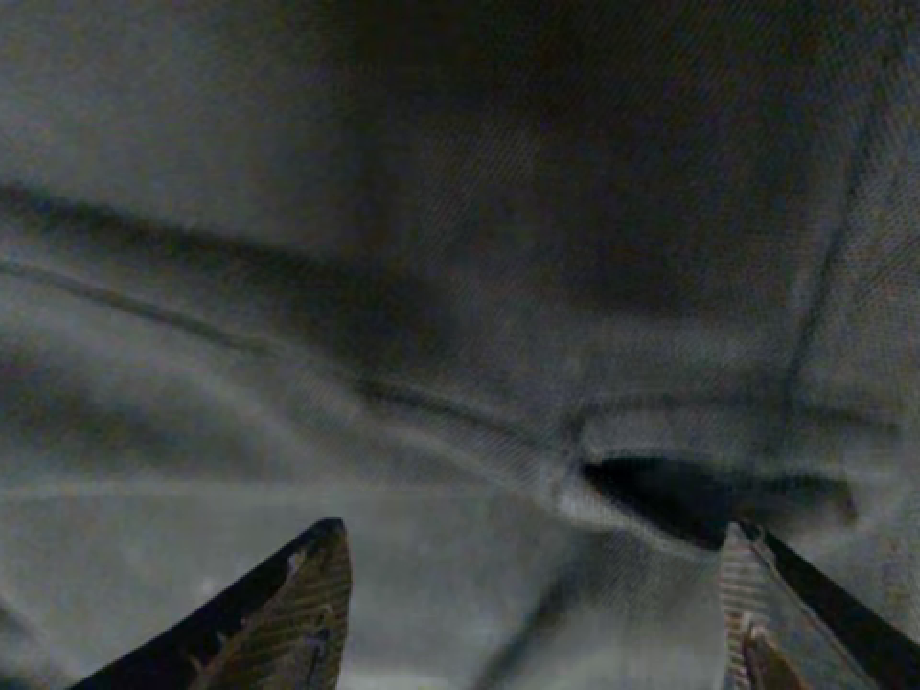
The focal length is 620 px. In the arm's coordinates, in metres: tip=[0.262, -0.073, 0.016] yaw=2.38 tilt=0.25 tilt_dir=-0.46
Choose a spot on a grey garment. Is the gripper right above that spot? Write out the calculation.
Grey garment: pixel (505, 248)
Spot straight below the gripper: (563, 474)
Gap right in the image ≈ -0.014 m
Gap up in the image ≈ 0.039 m
Image right, in the arm's axes = (cos(yaw), sin(yaw)) = (cos(2.38), sin(2.38)) = (-0.724, 0.690)
Image up, in the arm's axes = (-sin(yaw), cos(yaw)) = (-0.690, -0.724)
Move = gap right · image right + gap up · image up = -0.014 · (-0.724, 0.690) + 0.039 · (-0.690, -0.724) = (-0.017, -0.038) m
New position = tip + move = (0.262, -0.073) + (-0.017, -0.038) = (0.245, -0.111) m
Distance to move = √((-0.017)² + (-0.038)²) = 0.042 m
Lined up (within 0.02 m)? 0.042 ≥ 0.02, so no
